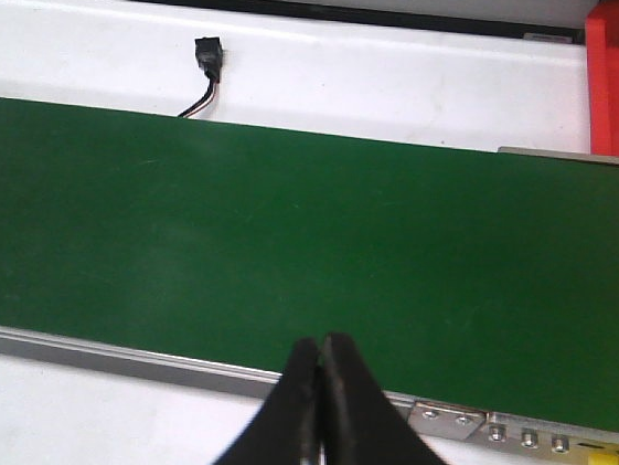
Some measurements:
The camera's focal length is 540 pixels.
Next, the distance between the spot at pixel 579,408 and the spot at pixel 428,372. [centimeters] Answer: 7 cm.
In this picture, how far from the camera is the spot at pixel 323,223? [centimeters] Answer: 30 cm.
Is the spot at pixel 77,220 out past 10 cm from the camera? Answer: Yep.
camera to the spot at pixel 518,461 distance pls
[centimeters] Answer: 30 cm.
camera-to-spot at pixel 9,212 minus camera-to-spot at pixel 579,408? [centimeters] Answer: 7 cm.
